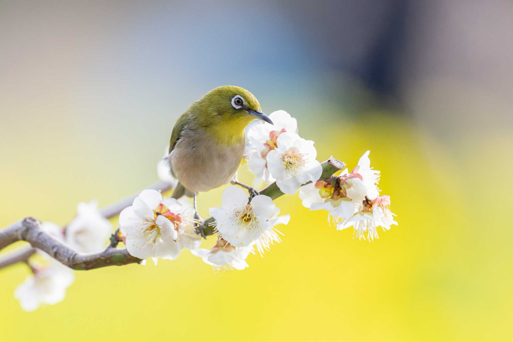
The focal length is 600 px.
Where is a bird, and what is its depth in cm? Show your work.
Location: (212, 141)
Opposite edges: (179, 197), (239, 86)
Size in pixels = sqrt((239 - 179)**2 + (197 - 86)**2) = 126 px
True size ~ 6.2 cm
Depth = focal length * true size / size in pixels = 600 * 6.2 / 126 = 29.5 cm
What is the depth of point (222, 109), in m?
0.29
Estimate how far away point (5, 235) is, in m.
0.27
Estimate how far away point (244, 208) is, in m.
0.22
